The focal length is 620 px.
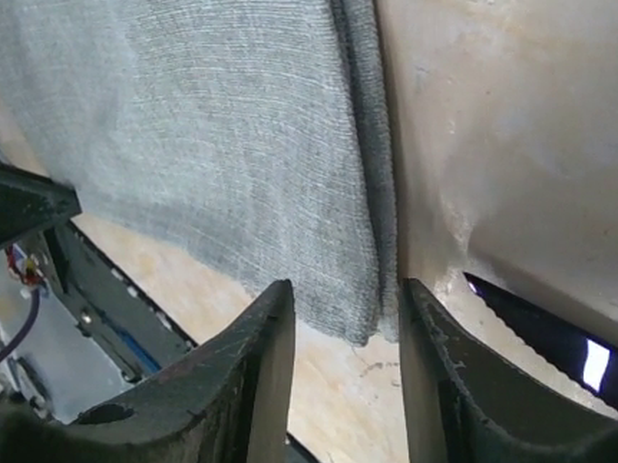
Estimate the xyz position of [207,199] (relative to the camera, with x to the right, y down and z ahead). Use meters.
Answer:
(-0.036, -0.011, 0.227)

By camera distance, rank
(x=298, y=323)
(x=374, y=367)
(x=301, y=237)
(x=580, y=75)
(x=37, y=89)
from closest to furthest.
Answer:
(x=580, y=75)
(x=301, y=237)
(x=374, y=367)
(x=298, y=323)
(x=37, y=89)

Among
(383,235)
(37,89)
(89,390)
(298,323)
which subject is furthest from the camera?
(89,390)

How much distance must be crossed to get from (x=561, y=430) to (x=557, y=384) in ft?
0.276

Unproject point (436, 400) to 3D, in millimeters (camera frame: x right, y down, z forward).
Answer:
(17, 23, 84)

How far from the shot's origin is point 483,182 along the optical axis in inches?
5.16

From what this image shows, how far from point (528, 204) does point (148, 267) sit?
0.244 m

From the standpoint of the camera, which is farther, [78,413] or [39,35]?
[78,413]

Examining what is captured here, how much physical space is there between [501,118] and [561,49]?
2.0cm

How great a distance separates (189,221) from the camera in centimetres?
24.4

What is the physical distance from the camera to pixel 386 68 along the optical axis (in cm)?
13.7

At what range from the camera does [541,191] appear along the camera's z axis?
12.0cm

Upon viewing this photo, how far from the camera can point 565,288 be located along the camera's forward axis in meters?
0.128

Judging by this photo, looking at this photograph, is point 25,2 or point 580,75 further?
point 25,2

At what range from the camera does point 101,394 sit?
57.5 centimetres

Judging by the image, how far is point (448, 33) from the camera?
0.393 ft

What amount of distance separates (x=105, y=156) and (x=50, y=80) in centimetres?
4.9

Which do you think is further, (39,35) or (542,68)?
(39,35)

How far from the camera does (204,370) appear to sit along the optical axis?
3.63 inches

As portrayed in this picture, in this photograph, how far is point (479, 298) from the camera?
15.0 cm

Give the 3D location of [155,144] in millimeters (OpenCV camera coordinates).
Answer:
(-57, -33, 236)

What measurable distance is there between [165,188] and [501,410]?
7.72 inches

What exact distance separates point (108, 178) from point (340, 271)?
0.511ft
